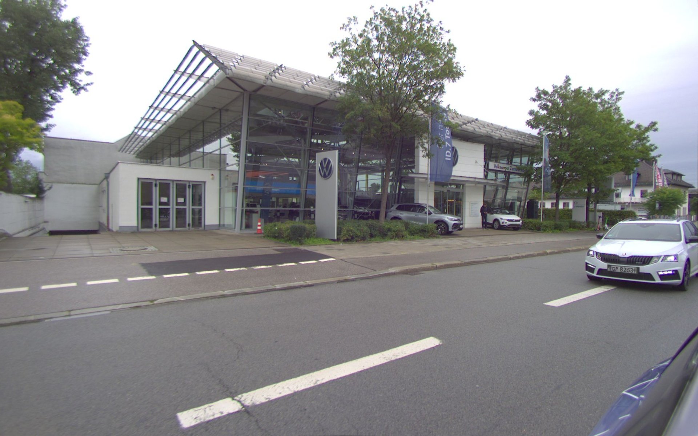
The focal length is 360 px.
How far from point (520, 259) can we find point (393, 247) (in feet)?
14.5

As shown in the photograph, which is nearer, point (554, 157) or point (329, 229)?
point (329, 229)

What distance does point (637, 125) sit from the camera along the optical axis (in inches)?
1179

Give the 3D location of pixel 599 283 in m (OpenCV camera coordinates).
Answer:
(5.61, 1.47, 7.93)

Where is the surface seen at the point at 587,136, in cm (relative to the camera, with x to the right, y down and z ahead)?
(1679, -517, 2491)

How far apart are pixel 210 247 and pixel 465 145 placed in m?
19.7

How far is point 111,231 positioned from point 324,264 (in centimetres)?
1444

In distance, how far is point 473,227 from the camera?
2509cm

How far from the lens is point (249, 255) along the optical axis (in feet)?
35.8

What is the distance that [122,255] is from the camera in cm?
1022

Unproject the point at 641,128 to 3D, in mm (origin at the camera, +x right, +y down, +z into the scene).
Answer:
(20868, -5746, 25316)

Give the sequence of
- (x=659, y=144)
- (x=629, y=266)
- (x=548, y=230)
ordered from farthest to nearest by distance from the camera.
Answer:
(x=659, y=144)
(x=548, y=230)
(x=629, y=266)

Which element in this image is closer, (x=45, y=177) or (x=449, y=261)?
(x=449, y=261)

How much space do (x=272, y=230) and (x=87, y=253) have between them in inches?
262

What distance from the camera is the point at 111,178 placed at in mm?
22010

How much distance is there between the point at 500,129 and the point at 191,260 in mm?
24007

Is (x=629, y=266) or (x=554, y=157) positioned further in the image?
(x=554, y=157)

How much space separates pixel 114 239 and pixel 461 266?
12793 millimetres

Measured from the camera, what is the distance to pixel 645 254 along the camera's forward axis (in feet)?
24.5

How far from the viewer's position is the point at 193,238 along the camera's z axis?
1516 centimetres

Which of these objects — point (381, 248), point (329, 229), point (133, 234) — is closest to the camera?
point (381, 248)

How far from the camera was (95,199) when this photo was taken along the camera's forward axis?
116ft

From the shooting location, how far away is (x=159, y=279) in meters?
7.80
